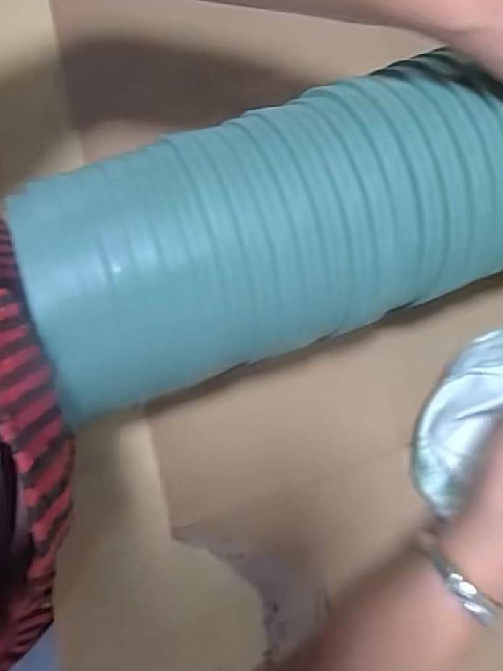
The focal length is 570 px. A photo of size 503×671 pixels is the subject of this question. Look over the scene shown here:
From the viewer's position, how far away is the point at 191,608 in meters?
0.499

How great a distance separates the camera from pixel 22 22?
1.642 feet

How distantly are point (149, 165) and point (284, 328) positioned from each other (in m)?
0.118

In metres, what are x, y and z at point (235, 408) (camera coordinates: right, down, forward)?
(-0.006, 0.047, 0.463)

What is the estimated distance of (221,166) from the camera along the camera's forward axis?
30.8 centimetres

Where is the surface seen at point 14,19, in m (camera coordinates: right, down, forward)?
(-0.204, -0.279, 0.502)

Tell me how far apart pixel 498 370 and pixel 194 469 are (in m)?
0.237

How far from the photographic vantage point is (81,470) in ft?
1.625

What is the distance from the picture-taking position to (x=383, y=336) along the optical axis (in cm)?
44.1

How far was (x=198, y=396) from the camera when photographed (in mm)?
470

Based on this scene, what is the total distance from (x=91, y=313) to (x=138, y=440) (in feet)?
0.544

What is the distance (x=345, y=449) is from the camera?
449 mm

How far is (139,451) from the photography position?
1.584 feet

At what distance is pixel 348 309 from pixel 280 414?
160 millimetres

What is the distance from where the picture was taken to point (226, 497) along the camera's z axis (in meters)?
0.470

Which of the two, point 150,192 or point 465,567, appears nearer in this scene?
point 465,567

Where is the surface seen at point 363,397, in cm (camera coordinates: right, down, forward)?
(8.7, 4.2, 44.5)

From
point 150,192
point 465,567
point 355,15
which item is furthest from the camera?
point 150,192

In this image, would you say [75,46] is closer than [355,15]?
No

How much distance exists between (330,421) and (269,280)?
0.568 ft

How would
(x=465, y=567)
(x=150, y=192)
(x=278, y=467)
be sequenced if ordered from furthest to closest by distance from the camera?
1. (x=278, y=467)
2. (x=150, y=192)
3. (x=465, y=567)

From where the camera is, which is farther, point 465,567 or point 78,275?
point 78,275

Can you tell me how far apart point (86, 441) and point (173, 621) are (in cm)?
14.4
